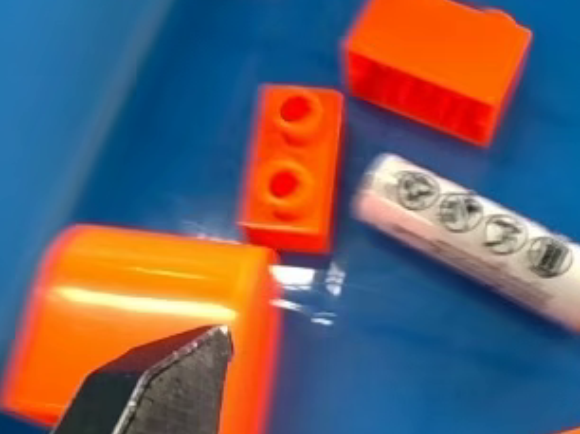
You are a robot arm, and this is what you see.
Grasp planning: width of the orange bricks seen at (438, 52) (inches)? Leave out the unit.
1.0
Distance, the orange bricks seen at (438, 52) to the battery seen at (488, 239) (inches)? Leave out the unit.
1.7
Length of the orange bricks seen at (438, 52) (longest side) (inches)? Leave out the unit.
1.4
